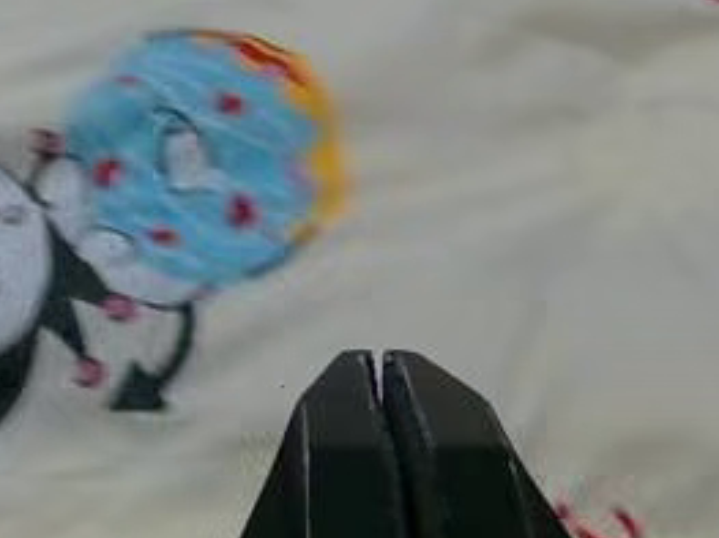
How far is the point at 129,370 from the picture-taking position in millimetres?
399

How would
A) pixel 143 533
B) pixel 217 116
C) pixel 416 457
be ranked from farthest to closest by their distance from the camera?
pixel 217 116 > pixel 143 533 > pixel 416 457

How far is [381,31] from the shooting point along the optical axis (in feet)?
1.59

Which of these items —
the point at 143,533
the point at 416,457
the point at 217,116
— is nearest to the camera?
the point at 416,457

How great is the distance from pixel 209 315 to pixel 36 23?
170mm

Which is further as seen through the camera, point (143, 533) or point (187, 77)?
point (187, 77)

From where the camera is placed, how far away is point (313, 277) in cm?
42.0

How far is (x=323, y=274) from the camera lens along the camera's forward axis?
421 mm

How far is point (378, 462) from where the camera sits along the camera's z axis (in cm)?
8.8

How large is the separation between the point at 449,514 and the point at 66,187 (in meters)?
0.38

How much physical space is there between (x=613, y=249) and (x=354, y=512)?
0.36m

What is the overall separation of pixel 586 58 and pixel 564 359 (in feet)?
0.49

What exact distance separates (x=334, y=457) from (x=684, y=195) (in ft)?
1.25

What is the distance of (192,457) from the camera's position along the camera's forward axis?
15.20 inches

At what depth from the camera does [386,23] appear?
48.8 centimetres

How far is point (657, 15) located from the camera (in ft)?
1.63

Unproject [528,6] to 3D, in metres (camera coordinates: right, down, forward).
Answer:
(0.073, -0.114, 0.495)

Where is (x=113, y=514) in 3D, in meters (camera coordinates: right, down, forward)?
(-0.084, 0.084, 0.376)

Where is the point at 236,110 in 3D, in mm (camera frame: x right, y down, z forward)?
(-52, -64, 459)

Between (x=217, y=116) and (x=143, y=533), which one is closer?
(x=143, y=533)

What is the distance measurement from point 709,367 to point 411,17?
196 millimetres

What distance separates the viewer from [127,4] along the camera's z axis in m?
0.49
